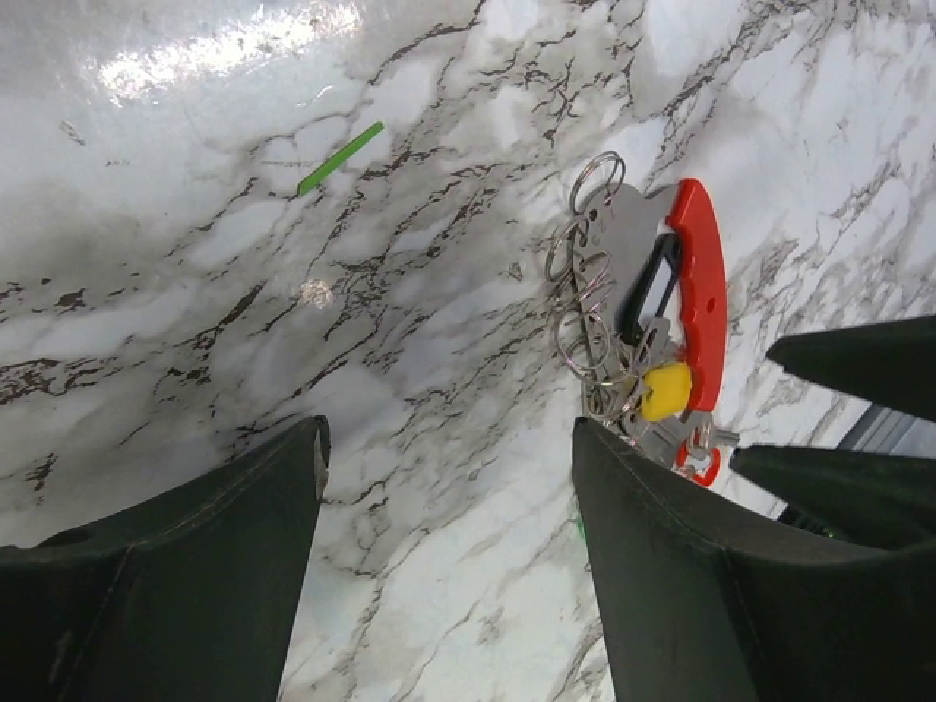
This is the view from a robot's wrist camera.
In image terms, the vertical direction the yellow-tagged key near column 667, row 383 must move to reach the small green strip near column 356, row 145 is up.
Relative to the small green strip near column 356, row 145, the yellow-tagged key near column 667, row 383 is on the right in the image.
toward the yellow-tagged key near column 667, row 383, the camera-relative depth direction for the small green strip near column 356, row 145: farther
